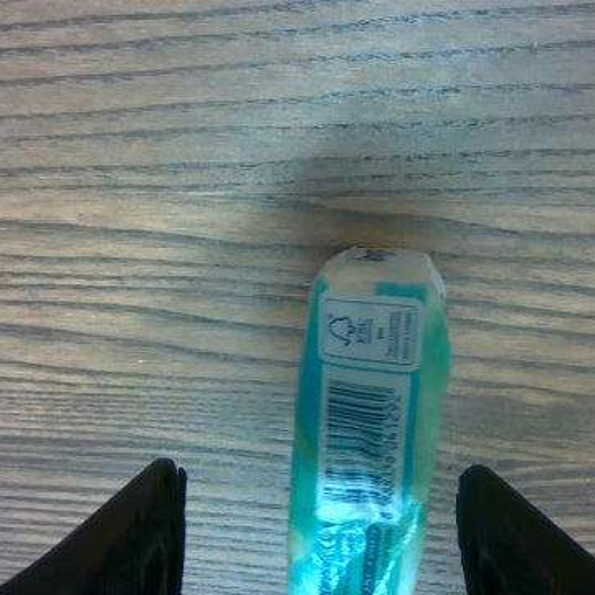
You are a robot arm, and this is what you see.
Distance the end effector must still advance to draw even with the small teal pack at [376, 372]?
0.8 cm.
